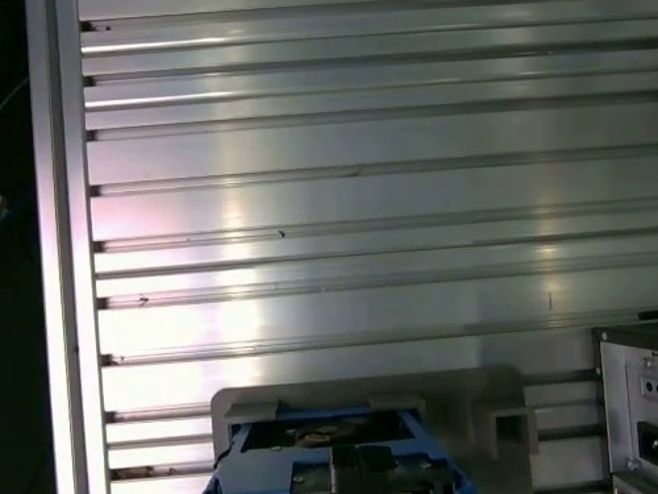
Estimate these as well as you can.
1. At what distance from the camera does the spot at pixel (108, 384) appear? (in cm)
about 35.8 cm
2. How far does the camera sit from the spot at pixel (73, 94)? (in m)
about 0.372 m
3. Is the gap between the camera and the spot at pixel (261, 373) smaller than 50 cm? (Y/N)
Y
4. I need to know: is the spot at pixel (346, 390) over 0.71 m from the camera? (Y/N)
N
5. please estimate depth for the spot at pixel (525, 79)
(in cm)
about 38.4 cm
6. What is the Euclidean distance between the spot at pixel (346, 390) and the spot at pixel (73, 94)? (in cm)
about 28.5 cm
